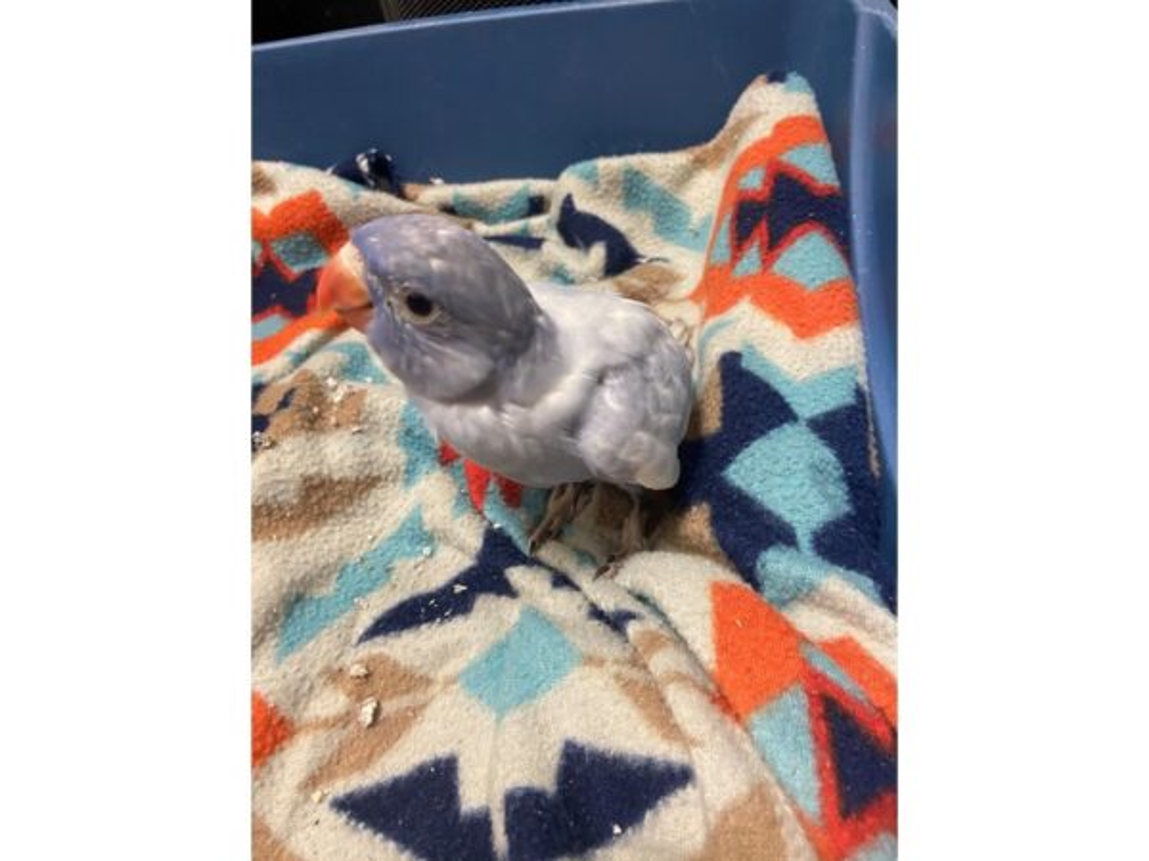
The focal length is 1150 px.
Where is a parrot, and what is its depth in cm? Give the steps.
Position in the image: (519, 366)
Edges: (343, 247), (676, 477)
Apparent span = √((676 − 343)² + (477 − 247)²) = 405 px
True span ≈ 11.5 cm
Depth = focal length × true span / apparent span = 1150 × 11.5 / 405 = 32.7 cm
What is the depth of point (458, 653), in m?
0.38
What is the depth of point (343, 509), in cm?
40.6
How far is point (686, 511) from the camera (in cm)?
39.3
